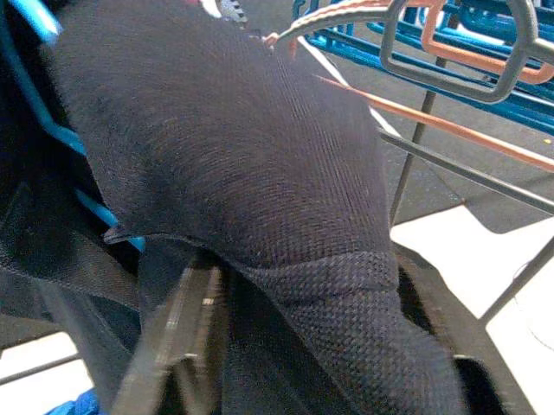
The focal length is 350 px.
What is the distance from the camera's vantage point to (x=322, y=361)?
6.1cm

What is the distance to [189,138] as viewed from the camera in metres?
0.075

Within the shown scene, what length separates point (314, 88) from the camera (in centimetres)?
8.8

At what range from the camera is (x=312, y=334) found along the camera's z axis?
6.1 cm

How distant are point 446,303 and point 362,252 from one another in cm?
2.1

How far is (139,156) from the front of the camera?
0.082m

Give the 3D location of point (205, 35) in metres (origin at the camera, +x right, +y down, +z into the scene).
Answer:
(-0.020, -0.046, 0.098)

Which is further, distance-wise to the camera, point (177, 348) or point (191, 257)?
point (191, 257)

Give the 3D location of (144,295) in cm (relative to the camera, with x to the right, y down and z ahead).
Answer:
(-4.5, 3.2, 11.8)

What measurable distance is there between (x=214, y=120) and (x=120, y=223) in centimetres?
4.8

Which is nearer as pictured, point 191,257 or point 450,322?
point 450,322

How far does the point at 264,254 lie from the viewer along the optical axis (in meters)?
0.066

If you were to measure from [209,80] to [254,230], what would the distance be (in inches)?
1.49

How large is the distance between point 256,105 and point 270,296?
4.1 cm

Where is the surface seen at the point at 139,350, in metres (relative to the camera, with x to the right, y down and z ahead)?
(-0.026, 0.029, 0.068)

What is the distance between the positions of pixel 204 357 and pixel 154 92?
0.193 ft

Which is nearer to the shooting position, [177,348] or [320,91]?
[177,348]

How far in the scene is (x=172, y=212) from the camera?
0.266 ft

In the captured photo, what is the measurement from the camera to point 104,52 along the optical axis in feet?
0.290

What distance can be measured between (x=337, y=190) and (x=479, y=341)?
3.8 cm

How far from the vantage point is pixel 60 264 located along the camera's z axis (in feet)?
0.397
